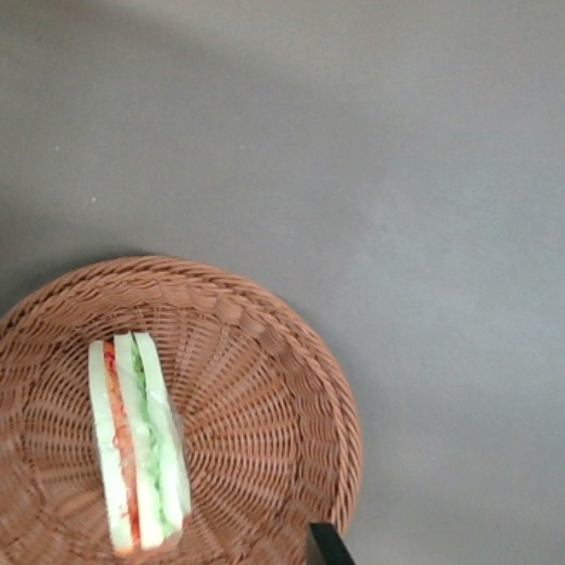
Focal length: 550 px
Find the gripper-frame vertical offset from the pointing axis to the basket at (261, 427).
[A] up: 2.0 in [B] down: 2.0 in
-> B
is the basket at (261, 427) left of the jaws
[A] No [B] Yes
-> A
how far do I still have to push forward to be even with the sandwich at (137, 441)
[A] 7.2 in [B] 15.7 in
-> A
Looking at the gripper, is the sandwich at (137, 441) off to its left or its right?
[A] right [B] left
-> B
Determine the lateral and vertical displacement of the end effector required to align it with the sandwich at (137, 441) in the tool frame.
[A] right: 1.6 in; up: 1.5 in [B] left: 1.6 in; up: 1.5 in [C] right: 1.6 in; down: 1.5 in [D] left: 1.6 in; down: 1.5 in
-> D
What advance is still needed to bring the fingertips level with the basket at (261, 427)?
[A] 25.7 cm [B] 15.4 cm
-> A
